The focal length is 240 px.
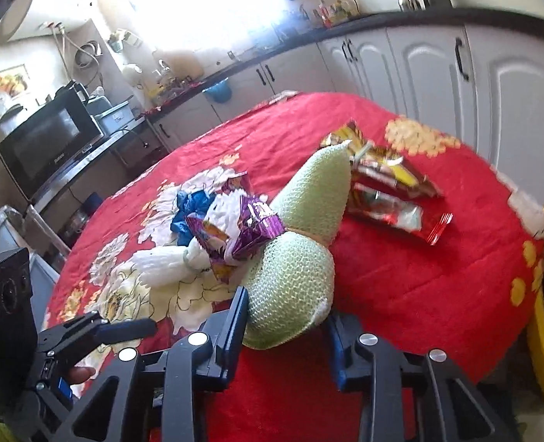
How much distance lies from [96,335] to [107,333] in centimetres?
1.1

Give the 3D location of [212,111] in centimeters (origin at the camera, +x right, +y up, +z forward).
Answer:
(-40.7, 74.9, 146.4)

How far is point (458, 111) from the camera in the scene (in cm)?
50.9

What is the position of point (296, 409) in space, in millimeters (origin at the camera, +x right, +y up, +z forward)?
(12, -100, 98)

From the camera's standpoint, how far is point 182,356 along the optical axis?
0.213ft

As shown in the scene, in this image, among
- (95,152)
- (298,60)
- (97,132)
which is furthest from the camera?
(298,60)

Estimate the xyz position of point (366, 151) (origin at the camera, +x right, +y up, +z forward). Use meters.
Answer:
(0.085, 0.065, 0.199)

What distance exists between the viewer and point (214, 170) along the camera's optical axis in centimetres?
37.6

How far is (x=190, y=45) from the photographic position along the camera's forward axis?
1.563 m

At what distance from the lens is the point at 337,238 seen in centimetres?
17.3

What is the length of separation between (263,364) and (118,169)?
73.41 inches

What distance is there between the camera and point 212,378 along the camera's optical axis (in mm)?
62

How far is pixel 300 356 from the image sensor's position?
120mm

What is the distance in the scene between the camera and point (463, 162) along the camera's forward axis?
6.13 inches

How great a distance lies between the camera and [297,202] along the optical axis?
0.129m

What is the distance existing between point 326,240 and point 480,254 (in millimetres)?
106

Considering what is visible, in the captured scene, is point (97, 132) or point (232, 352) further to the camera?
point (97, 132)

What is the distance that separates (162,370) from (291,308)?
5.4 cm

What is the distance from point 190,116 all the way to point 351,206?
159.9cm

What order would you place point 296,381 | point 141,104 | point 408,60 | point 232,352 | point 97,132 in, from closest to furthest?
point 232,352, point 296,381, point 408,60, point 97,132, point 141,104

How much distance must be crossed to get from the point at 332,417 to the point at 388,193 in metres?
0.163

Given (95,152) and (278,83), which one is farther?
(278,83)
